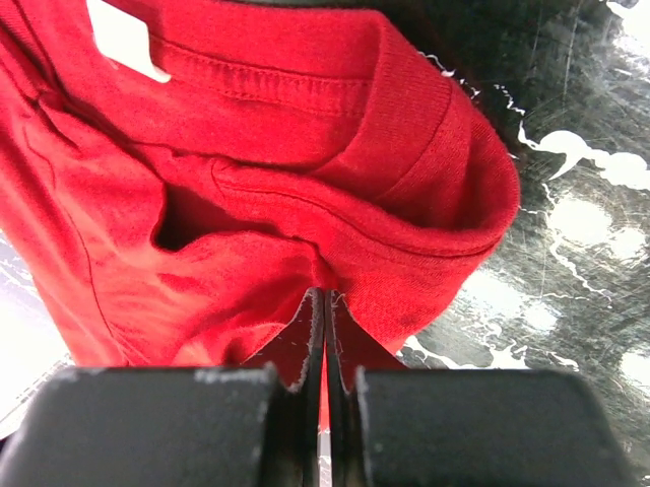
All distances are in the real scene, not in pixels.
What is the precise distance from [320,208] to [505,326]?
8.2 cm

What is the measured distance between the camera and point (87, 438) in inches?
1.22

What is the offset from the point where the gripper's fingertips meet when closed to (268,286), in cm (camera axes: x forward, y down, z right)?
(2.5, -0.2, -2.5)

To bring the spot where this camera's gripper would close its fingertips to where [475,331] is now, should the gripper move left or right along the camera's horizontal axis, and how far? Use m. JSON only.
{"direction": "right", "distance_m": 0.059}

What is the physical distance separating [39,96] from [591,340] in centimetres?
22.7

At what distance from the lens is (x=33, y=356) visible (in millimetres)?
527

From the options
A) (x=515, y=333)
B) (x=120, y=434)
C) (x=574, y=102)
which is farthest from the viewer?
(x=515, y=333)

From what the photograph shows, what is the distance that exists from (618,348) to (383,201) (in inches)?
3.72

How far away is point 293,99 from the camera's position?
118mm

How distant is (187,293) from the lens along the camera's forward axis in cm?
21.0

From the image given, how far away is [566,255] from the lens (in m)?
0.120

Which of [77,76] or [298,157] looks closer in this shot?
[298,157]

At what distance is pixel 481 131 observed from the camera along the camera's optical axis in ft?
0.332

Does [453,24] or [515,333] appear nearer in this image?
[453,24]

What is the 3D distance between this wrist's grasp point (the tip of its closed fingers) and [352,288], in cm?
1.1

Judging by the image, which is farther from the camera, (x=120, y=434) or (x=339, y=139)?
(x=339, y=139)

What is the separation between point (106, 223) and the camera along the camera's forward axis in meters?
0.182

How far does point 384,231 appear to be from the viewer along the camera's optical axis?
116 millimetres

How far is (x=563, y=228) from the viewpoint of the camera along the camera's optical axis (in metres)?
0.115

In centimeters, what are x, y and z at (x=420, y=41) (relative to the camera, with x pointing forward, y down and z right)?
(10.1, -5.3, 2.3)

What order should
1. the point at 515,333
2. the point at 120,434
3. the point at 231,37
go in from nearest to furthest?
1. the point at 120,434
2. the point at 231,37
3. the point at 515,333

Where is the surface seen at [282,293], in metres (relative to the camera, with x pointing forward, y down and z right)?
(0.171, 0.020, -0.020)

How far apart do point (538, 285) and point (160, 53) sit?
0.145m

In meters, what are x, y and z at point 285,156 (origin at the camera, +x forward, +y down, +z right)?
(0.132, -0.030, -0.014)

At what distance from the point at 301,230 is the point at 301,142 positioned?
0.111ft

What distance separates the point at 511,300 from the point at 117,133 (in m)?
0.165

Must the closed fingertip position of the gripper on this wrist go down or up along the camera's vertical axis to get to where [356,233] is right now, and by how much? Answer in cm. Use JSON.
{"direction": "up", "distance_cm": 2.4}
